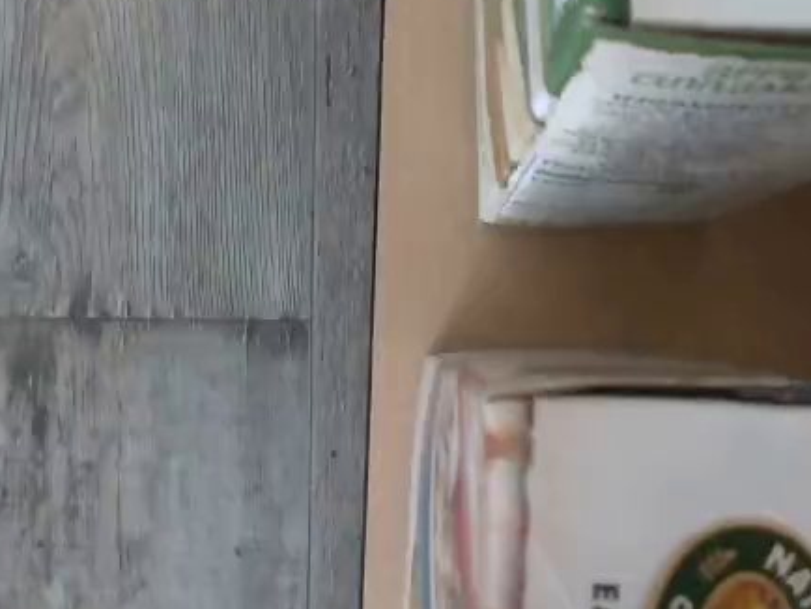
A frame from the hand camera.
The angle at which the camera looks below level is 87°.
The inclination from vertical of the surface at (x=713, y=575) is 87°.
